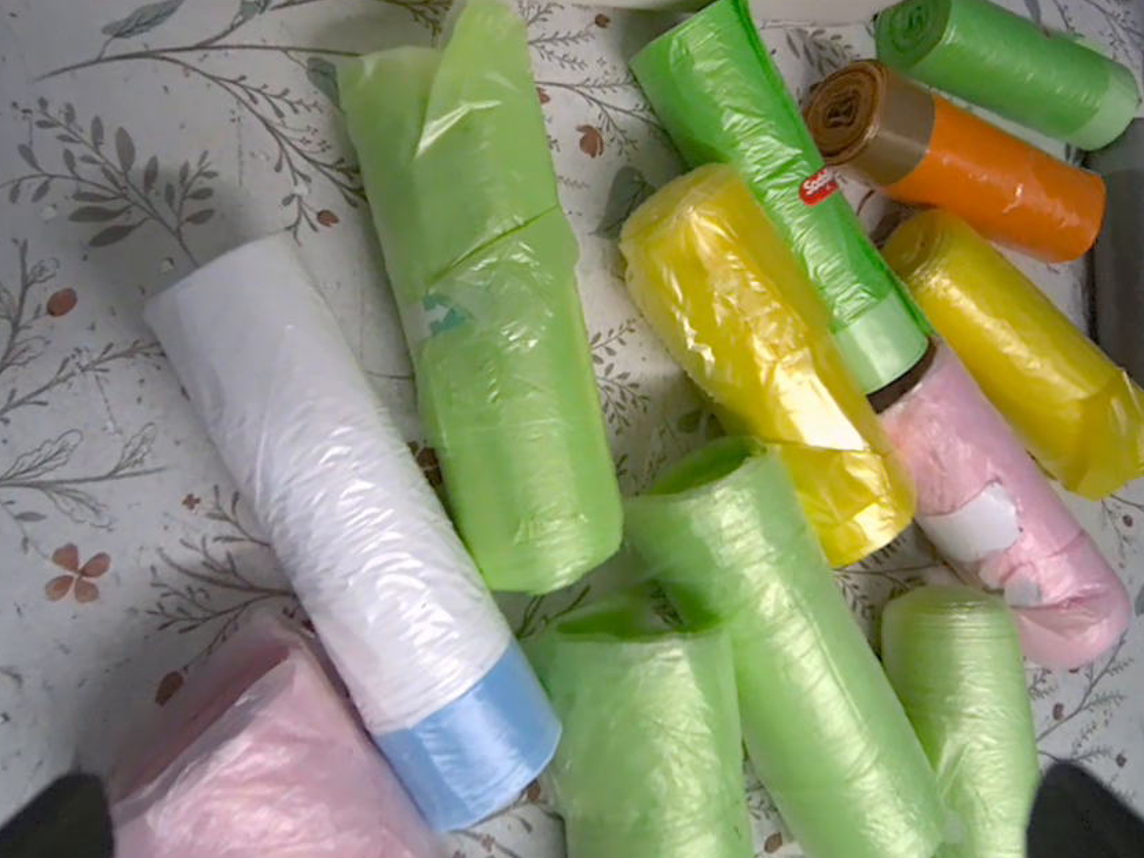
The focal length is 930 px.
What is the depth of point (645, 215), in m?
0.312
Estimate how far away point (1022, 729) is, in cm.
32.1
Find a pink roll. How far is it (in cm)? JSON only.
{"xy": [997, 519], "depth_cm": 34.3}
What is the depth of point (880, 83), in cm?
35.9
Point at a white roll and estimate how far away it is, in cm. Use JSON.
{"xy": [384, 576], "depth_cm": 22.5}
